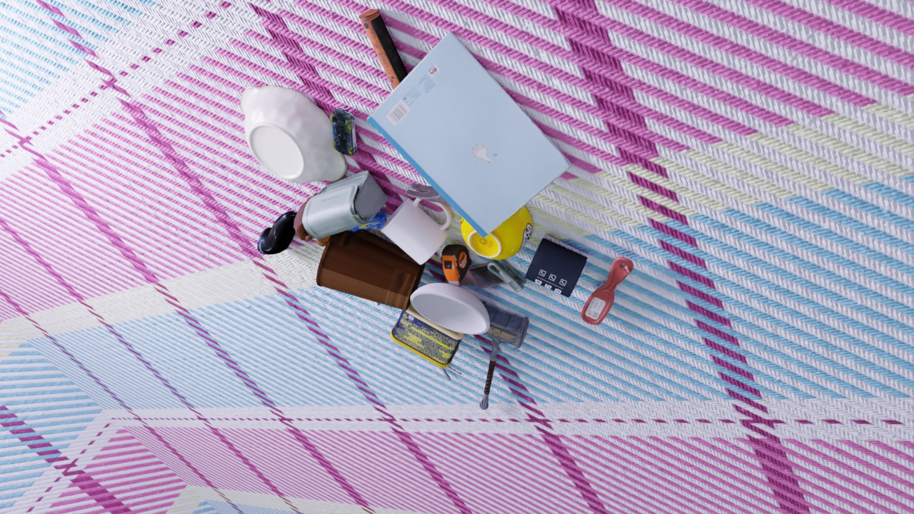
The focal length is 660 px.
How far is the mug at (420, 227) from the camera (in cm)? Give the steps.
Edges: (447, 205), (406, 254)
Real size ≈ 10.8 cm
Apparent size = √((447 − 406)² + (254 − 205)²) = 64 px
Depth = focal length × real size ÷ apparent size = 660 × 10.8 ÷ 64 = 111.4 cm
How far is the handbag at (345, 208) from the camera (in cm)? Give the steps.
Edges: (303, 224), (382, 190)
Real size ≈ 14.8 cm
Apparent size = √((382 − 303)² + (224 − 190)²) = 86 px
Depth = focal length × real size ÷ apparent size = 660 × 14.8 ÷ 86 = 113.6 cm
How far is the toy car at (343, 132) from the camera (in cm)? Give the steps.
Edges: (341, 108), (346, 155)
Real size ≈ 7.7 cm
Apparent size = √((346 − 341)² + (155 − 108)²) = 47 px
Depth = focal length × real size ÷ apparent size = 660 × 7.7 ÷ 47 = 108.1 cm
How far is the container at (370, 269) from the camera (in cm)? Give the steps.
Edges: (322, 254), (419, 282)
Real size ≈ 18.7 cm
Apparent size = √((419 − 322)² + (282 − 254)²) = 101 px
Depth = focal length × real size ÷ apparent size = 660 × 18.7 ÷ 101 = 122.2 cm
